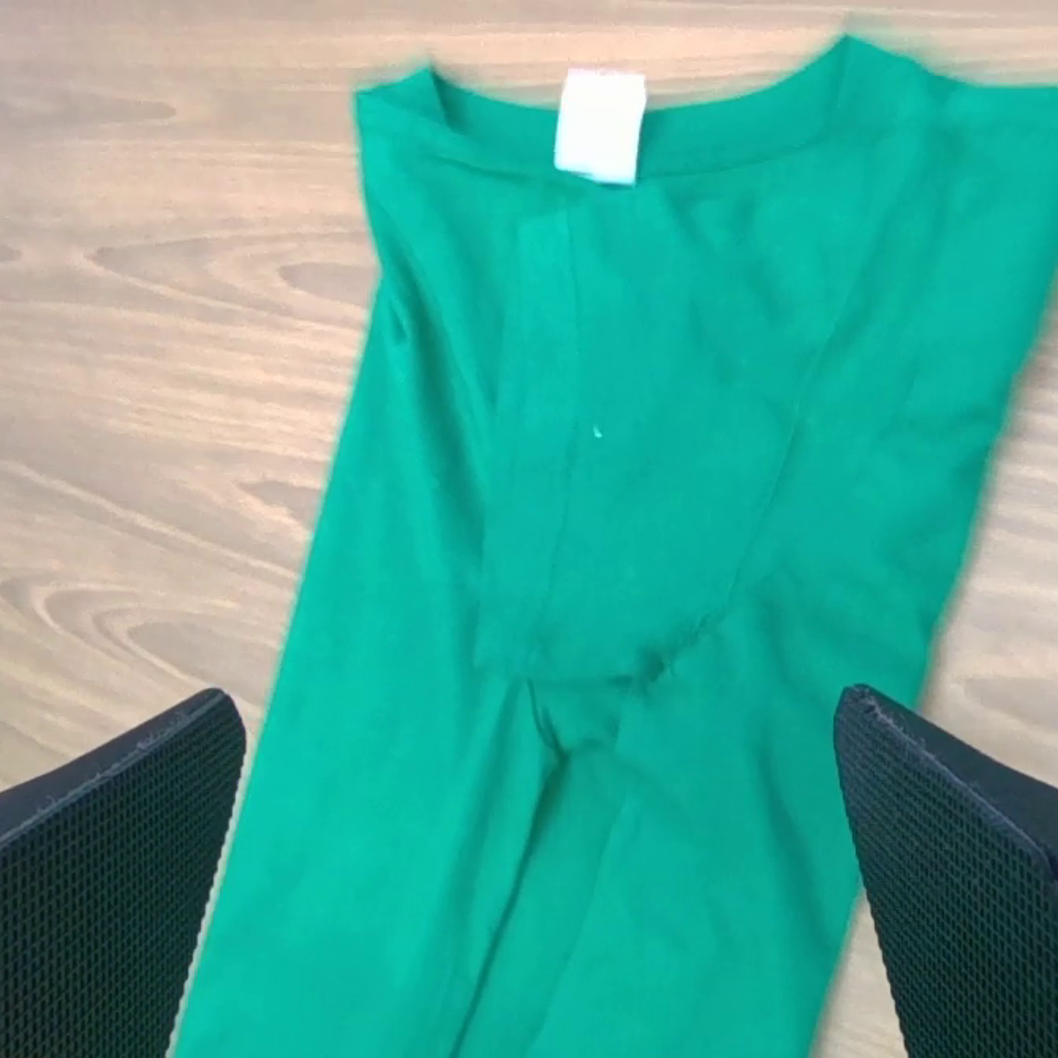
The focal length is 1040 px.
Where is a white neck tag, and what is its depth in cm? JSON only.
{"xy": [600, 92], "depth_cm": 38.4}
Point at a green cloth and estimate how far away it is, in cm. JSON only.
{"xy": [690, 358], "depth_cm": 36.0}
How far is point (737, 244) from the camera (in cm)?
35.8
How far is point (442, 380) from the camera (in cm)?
40.3
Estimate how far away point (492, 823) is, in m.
0.379
